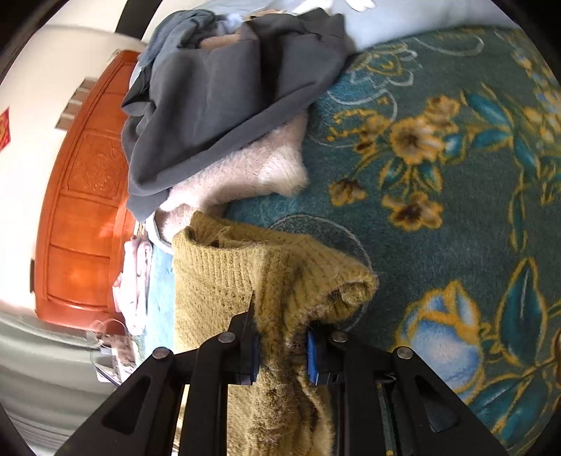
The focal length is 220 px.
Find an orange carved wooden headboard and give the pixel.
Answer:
[80,196]

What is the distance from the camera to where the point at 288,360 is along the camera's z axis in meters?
0.094

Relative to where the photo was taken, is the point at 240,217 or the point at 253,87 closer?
the point at 253,87

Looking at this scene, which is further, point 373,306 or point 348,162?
point 348,162

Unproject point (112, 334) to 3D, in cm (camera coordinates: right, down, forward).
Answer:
(-90.8, 50.8, 82.1)

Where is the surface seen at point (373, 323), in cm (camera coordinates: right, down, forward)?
(6.0, 5.3, 12.2)

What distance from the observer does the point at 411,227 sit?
115mm

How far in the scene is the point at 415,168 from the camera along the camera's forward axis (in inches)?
4.59

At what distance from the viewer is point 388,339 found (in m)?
0.112

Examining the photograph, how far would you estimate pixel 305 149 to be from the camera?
193 millimetres

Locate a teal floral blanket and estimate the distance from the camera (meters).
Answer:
(438, 218), 0.103 meters

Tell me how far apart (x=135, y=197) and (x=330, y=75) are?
0.253 m

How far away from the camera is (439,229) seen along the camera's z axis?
0.333ft

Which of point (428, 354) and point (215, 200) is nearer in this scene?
point (428, 354)

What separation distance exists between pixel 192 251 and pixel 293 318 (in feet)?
0.353

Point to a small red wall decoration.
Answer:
[4,127]

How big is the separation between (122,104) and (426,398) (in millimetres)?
500

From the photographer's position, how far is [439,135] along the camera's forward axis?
0.336 ft

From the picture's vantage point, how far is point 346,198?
15.3cm

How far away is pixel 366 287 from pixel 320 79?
0.545 ft
